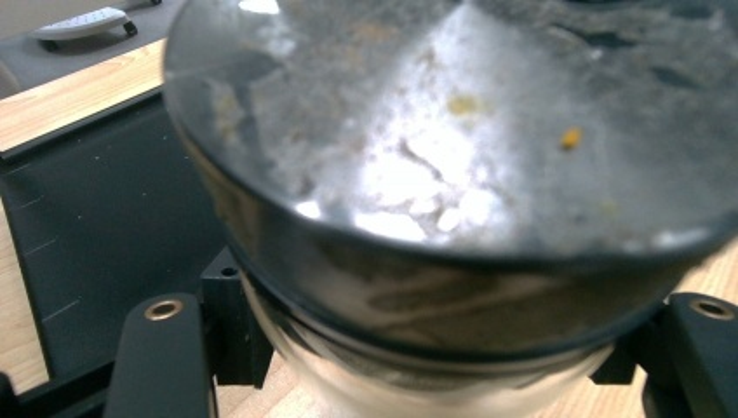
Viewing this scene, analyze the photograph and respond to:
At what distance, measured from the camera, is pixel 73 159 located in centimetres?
23.4

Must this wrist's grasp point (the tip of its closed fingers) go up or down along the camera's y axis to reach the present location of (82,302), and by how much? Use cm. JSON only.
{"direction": "down", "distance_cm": 3.5}

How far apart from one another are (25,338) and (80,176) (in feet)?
0.32

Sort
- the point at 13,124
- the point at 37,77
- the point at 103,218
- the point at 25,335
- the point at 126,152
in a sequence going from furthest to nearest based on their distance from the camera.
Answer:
the point at 37,77
the point at 13,124
the point at 126,152
the point at 103,218
the point at 25,335

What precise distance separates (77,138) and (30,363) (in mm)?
151

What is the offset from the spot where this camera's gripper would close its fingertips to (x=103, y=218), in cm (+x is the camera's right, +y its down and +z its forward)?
(-15.4, -0.3, 9.0)

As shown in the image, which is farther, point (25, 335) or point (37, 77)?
point (37, 77)

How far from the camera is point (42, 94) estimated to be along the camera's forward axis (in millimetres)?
299

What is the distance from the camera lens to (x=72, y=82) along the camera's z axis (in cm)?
30.9

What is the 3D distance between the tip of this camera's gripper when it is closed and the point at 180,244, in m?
0.13

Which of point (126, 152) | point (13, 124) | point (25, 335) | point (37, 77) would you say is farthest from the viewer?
point (37, 77)

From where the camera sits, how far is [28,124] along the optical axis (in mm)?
273

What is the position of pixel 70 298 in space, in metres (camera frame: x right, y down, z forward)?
(-0.138, 0.041, 0.173)

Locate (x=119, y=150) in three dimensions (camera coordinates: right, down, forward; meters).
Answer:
(-0.158, -0.037, 0.237)

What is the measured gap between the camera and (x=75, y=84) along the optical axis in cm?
30.7

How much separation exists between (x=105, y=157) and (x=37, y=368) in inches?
5.04

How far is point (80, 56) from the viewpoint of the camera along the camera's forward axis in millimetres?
1649

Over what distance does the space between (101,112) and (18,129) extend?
7.2cm

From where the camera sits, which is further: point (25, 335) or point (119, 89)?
point (119, 89)

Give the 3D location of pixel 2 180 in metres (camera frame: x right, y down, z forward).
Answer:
(-0.221, -0.018, 0.226)

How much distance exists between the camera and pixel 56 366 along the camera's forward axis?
5.98 inches

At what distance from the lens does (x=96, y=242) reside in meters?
0.19

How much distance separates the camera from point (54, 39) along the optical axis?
1.68 meters

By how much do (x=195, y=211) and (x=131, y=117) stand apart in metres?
0.11

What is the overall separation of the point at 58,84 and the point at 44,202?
156 millimetres

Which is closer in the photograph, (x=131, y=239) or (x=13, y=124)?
(x=131, y=239)
